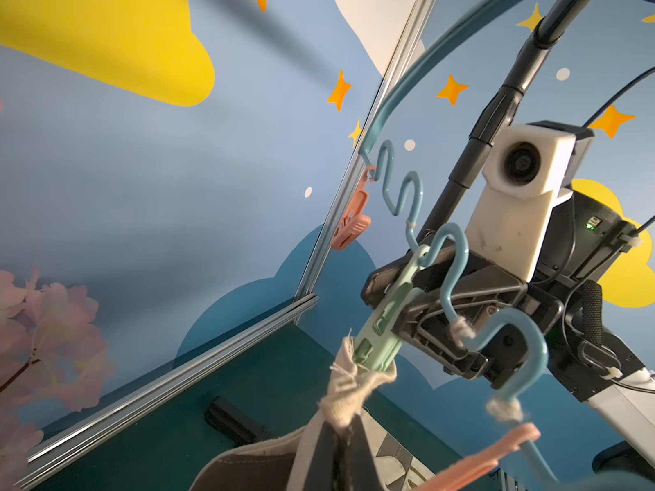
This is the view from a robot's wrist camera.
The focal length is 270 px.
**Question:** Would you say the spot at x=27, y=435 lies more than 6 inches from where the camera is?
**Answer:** Yep.

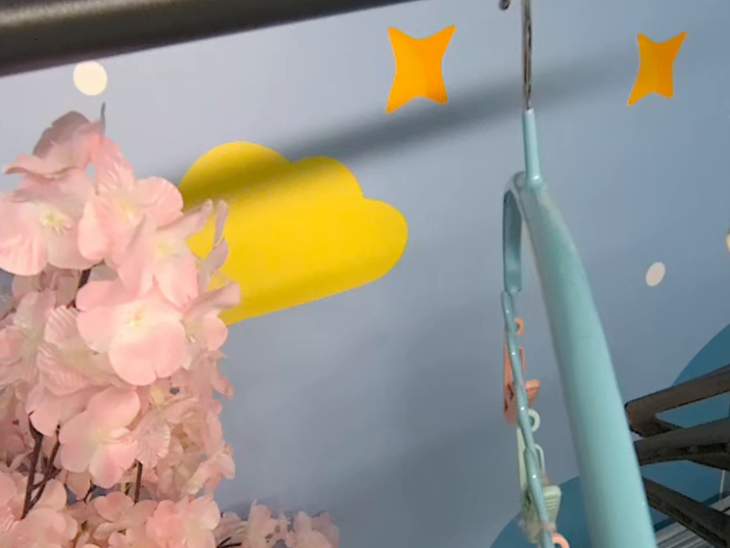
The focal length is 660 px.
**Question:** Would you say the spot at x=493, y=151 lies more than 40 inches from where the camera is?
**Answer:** Nope.

